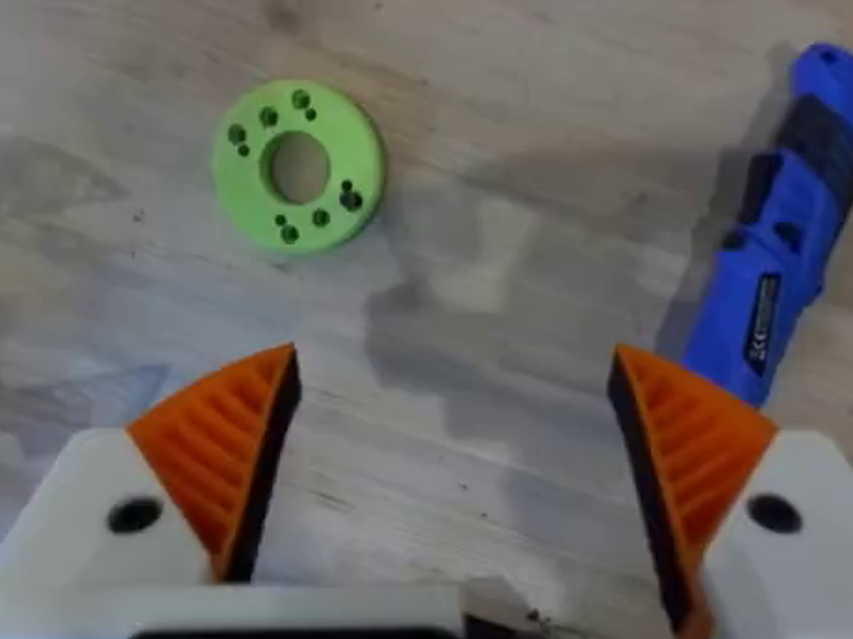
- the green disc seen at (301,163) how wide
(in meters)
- Approximately 0.090 meters
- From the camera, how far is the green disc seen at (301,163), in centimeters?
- Approximately 36.6 centimeters
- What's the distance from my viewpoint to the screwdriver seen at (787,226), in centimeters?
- Approximately 33.9 centimeters
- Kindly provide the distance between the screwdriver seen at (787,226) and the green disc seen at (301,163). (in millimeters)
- Approximately 253 millimeters
